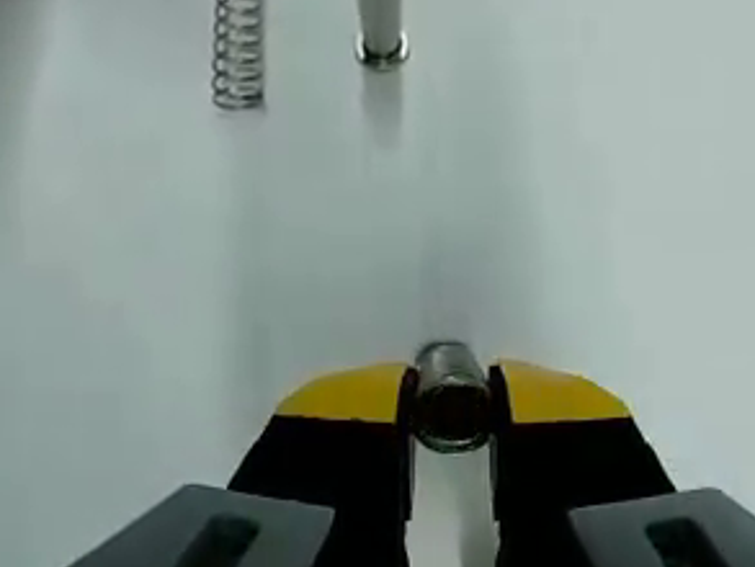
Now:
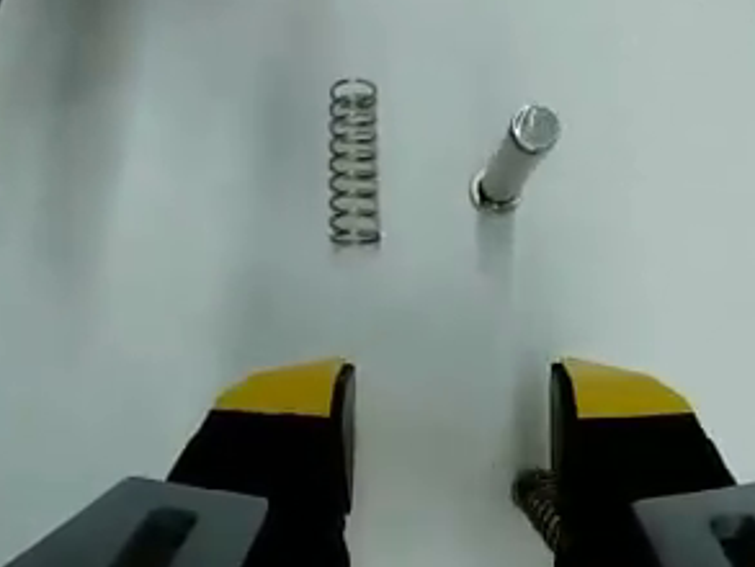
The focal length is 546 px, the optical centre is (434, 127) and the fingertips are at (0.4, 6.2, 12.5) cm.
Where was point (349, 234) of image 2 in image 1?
[232, 95]
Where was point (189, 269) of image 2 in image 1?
[91, 152]
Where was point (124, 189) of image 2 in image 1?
[39, 87]
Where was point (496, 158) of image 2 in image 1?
out of view
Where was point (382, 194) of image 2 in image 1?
[266, 57]
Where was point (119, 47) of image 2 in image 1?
out of view
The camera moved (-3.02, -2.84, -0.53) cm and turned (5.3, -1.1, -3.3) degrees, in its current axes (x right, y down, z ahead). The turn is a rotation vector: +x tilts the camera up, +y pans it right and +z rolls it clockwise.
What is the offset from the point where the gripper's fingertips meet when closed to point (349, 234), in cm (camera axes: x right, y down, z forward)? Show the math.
In image 1: (232, 95)
Lens distortion: small
Without the rotation = (232, 95) rotated by (-5.3, 1.1, 3.3) degrees = (245, 134)
Disparity in x = 245 - 349 = -104 px
Pixels from centre = 245 - 434 = -189 px
Depth = (focal length * move right - pixels from centre * move ahead) / disparity = (546 * (-3.02) - (-189) * (-0.53)) / (-104) = (-1648.92 - 100.17) / (-104) = -1749.09 / (-104) = 16.8 cm
Right of the camera = (x - centre x) * depth / focal length = (349 - 434) * 16.8 / 546 = -2.6 cm
Down from the camera = (y - centre y) * depth / focal length = (234 - 127) * 16.8 / 546 = 3.3 cm
From the fingertips = (right, down, depth) - fingertips = (-2.6, 3.3, 16.8) - (0.4, 6.2, 12.5) = (-3.0, -2.9, 4.3) cm
Would closing now pinch that exact spot? no
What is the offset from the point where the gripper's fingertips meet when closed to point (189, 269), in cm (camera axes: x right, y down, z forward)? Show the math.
In image 1: (91, 152)
Lens distortion: too large to triangulate
Estimated depth ~ 15.8 cm
Right of the camera ~ -7.8 cm
Down from the camera ~ 4.5 cm
From the fingertips = (right, down, depth) - fingertips = (-7.8, 4.5, 15.8) - (0.4, 6.2, 12.5) = (-8.2, -1.7, 3.3) cm
Would closing now pinch that exact spot? no
